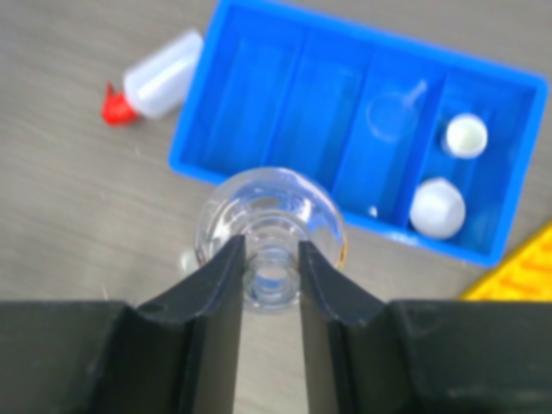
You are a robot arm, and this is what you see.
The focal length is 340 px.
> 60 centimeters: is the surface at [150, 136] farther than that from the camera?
No.
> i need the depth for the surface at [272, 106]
42.2 centimeters.
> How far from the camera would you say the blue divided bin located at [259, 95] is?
42.3 centimeters.
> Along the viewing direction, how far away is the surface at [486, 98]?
38.7 centimeters.
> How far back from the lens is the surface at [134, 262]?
42.4 centimeters.
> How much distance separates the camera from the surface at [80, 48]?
43.4 centimeters.
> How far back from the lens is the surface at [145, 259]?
42.3 centimeters.
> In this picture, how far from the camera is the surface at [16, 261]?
42.8 centimeters.
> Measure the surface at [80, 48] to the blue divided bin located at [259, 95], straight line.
24.2 centimeters.
